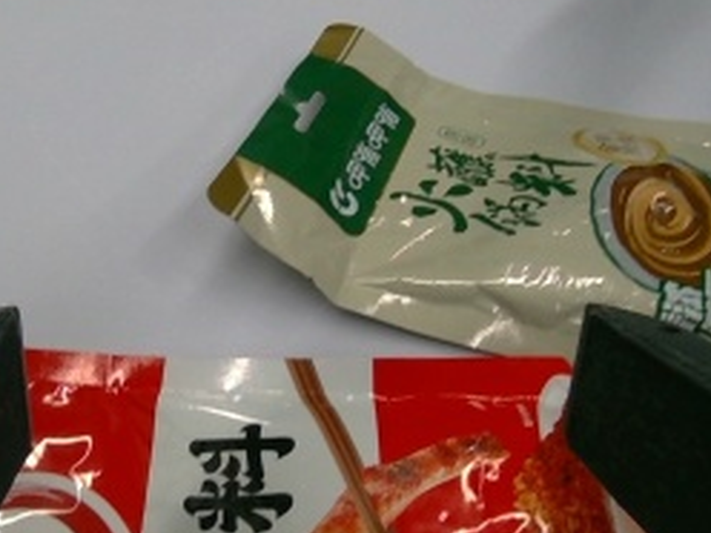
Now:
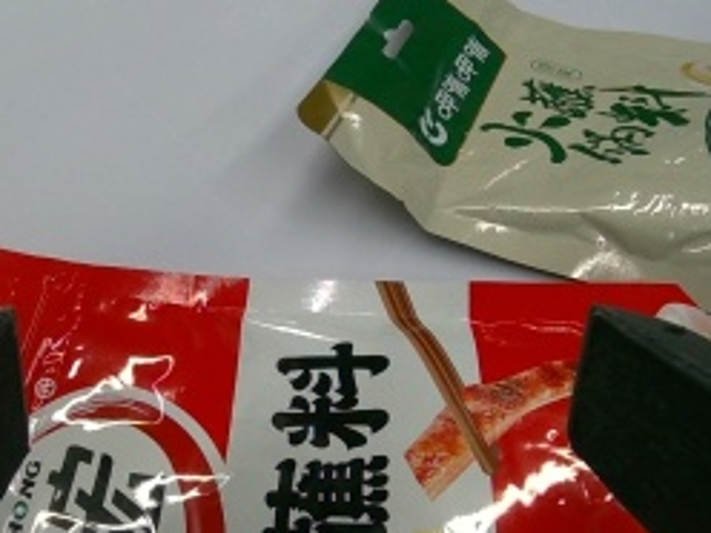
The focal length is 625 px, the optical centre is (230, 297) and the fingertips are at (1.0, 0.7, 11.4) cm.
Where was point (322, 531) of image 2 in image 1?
out of view
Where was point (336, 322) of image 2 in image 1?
[248, 400]
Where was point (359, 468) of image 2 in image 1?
out of view
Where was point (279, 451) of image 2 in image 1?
out of view
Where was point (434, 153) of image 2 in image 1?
[344, 225]
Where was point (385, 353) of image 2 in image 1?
[291, 435]
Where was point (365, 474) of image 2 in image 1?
out of view
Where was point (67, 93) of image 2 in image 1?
out of view
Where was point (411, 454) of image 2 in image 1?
out of view
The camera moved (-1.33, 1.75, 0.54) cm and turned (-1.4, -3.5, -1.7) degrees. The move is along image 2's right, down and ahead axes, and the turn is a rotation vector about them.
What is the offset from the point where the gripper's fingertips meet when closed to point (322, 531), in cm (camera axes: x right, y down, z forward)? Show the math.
Match in image 1: out of view, so can't triangulate
Depth ≈ 13.1 cm
Right of the camera = (x - centre x) × depth / focal length = (322 - 230) × 13.1 / 625 = 1.9 cm
Down from the camera = (y - centre y) × depth / focal length = (531 - 297) × 13.1 / 625 = 4.9 cm
From the fingertips = (right, down, depth) - fingertips = (1.9, 4.9, 13.1) - (1.0, 0.7, 11.4) = (0.9, 4.2, 1.7) cm
Between the fingers? no
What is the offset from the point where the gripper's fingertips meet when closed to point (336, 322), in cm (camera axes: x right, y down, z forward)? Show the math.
Match in image 1: (248, 400)
Lens distortion: small
Without the rotation = (248, 400) rotated by (1.4, 3.5, 1.7) degrees = (283, 386)
Parallax in y = 386 - 322 = 64 px
Pixels from centre = 386 - 297 = 89 px
Depth = (focal length × move down - pixels from centre × move ahead) / parallax = (625 × 1.75 - 89 × 0.54) / 64 = (1093.75 - 48.06) / 64 = 1045.69 / 64 = 16.3 cm
Right of the camera = (x - centre x) × depth / focal length = (336 - 230) × 16.3 / 625 = 2.8 cm
Down from the camera = (y - centre y) × depth / focal length = (322 - 297) × 16.3 / 625 = 0.7 cm
From the fingertips = (right, down, depth) - fingertips = (2.8, 0.7, 16.3) - (1.0, 0.7, 11.4) = (1.8, 0.0, 4.9) cm
Between the fingers? no
